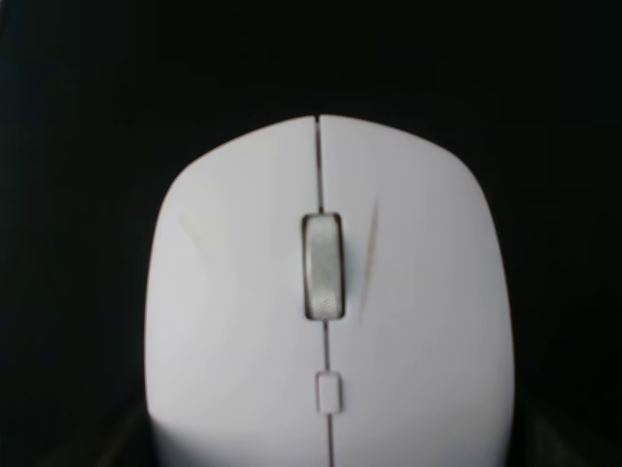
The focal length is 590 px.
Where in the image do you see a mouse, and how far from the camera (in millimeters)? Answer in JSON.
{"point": [326, 311], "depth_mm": 100}
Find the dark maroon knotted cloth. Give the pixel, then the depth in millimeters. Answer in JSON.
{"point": null, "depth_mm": null}
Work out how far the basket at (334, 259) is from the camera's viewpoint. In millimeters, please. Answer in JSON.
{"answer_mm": null}
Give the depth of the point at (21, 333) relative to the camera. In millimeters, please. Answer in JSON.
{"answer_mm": 203}
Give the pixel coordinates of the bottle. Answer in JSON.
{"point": null}
